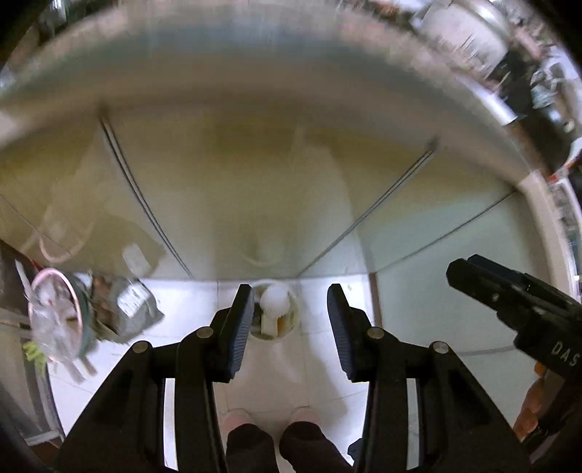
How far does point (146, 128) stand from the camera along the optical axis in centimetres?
14.2

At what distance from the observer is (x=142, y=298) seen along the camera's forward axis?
2.080 feet

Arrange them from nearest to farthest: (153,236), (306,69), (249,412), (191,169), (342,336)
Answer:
(342,336) → (306,69) → (191,169) → (153,236) → (249,412)

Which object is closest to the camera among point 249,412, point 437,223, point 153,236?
point 153,236

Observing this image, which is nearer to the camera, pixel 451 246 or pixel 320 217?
pixel 320 217

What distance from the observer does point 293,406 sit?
64.7 centimetres

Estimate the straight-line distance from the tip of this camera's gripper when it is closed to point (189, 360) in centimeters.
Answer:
7.8

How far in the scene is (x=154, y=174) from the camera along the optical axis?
202 mm

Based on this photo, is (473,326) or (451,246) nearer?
(473,326)

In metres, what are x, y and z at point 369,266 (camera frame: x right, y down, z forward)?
(0.289, 0.115, 0.784)

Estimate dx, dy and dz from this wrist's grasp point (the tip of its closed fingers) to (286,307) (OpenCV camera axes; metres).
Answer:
(-0.017, 0.203, 0.578)

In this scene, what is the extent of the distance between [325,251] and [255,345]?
17.32 inches

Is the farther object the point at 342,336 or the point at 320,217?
the point at 320,217

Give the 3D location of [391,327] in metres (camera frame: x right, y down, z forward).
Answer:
(0.394, 0.364, 0.767)

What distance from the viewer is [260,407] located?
619mm

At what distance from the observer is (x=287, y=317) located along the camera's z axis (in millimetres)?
726

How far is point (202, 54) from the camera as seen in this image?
9.0cm

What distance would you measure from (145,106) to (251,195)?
174 mm

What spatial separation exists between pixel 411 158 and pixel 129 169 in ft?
1.024

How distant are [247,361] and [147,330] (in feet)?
1.265

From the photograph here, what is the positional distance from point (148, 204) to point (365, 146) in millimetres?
276

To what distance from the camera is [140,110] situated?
0.398 ft

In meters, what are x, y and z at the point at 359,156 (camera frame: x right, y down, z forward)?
(0.073, -0.083, 0.220)

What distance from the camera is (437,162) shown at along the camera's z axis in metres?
0.227

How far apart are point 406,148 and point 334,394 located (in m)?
0.858

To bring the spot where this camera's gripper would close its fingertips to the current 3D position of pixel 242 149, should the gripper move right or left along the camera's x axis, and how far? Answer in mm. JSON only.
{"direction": "left", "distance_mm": 46}

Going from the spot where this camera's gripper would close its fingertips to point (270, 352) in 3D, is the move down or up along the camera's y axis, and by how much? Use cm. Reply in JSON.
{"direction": "down", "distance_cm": 38.2}
